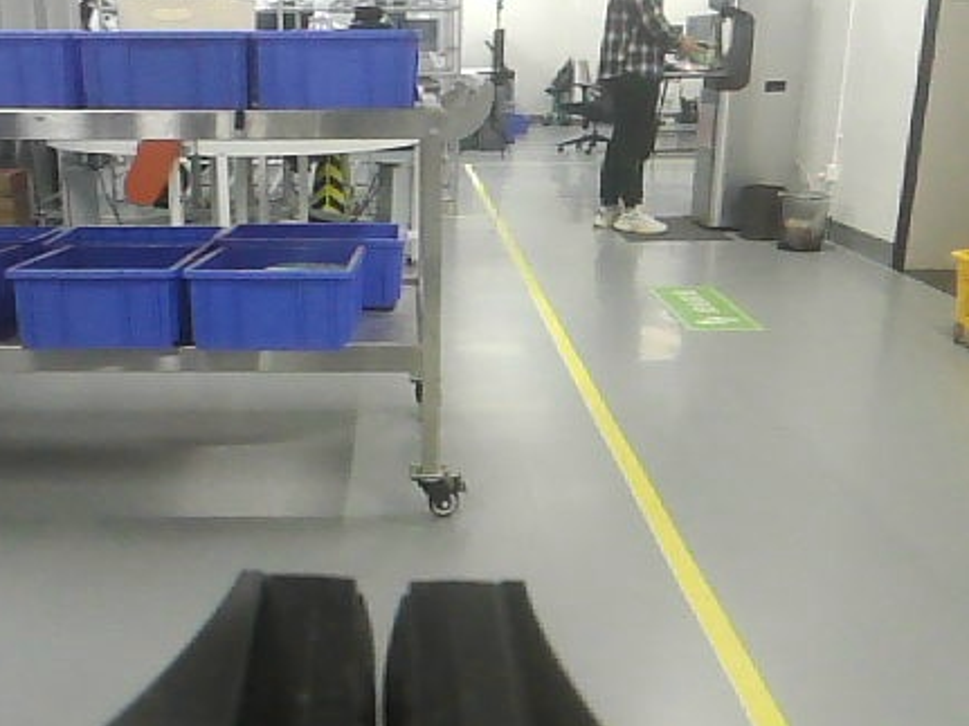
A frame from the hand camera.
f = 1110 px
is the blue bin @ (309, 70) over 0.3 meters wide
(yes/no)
no
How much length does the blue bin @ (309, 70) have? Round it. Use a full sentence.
Tip to tip, the blue bin @ (309, 70) measures about 0.3 meters.
